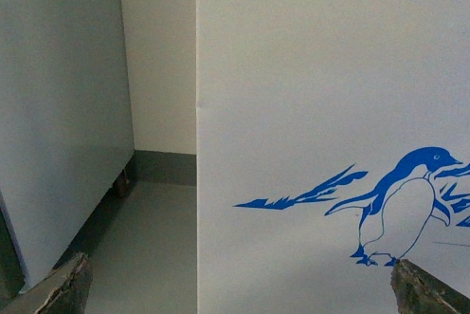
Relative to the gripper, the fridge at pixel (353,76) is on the right.
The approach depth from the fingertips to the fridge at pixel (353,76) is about 8.6 inches.
